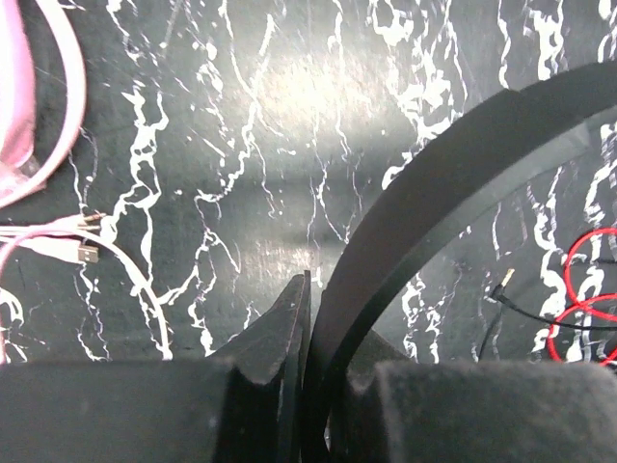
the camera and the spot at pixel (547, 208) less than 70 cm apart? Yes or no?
Yes.
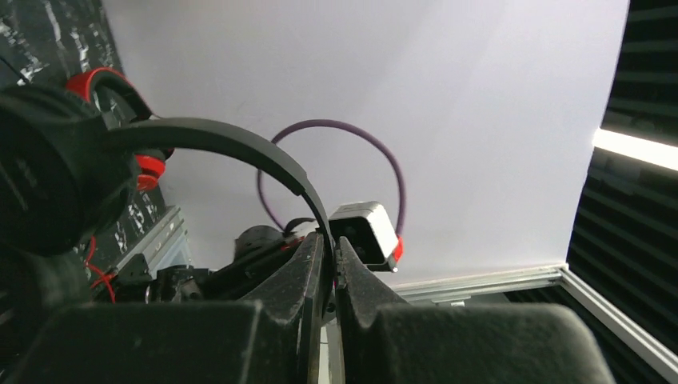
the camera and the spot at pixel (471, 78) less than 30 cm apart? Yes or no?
No.
